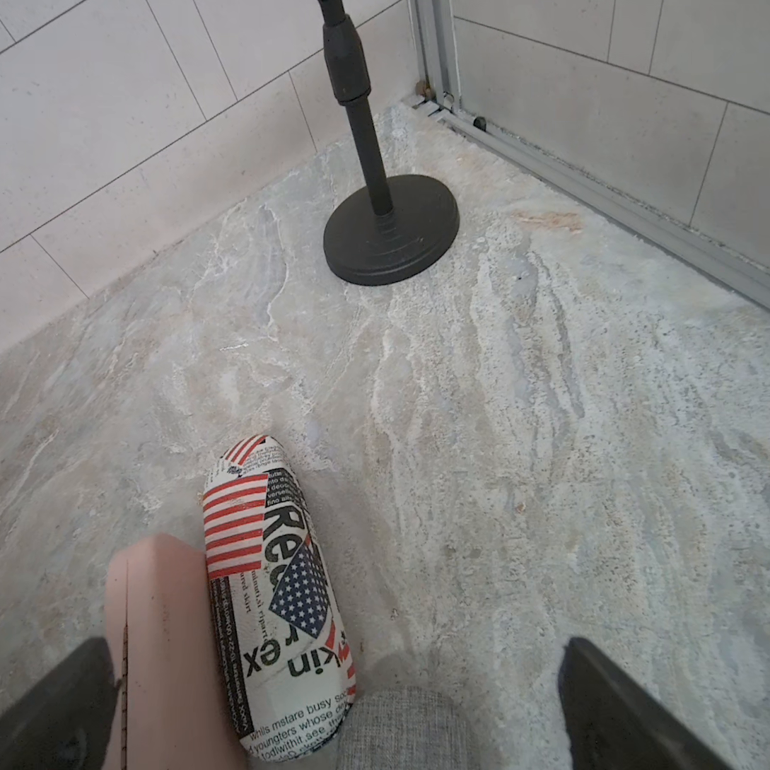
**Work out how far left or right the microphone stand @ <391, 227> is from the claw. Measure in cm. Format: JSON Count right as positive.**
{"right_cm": 4.6}

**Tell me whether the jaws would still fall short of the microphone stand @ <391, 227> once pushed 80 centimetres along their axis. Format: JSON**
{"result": false}

